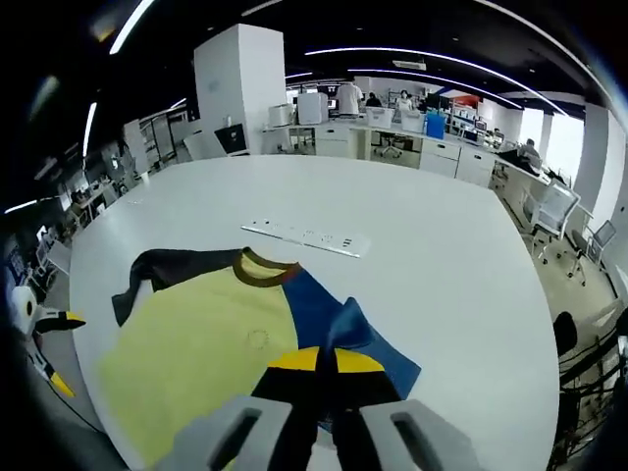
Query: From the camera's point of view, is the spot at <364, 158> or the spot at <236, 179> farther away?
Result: spot at <364, 158>
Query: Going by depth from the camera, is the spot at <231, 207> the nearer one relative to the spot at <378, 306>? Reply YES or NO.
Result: NO.
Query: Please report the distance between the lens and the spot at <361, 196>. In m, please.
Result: 0.561
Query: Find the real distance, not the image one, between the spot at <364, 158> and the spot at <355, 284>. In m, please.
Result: 2.722
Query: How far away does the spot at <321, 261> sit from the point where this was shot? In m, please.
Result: 0.373
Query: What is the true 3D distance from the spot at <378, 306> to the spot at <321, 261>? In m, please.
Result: 0.133
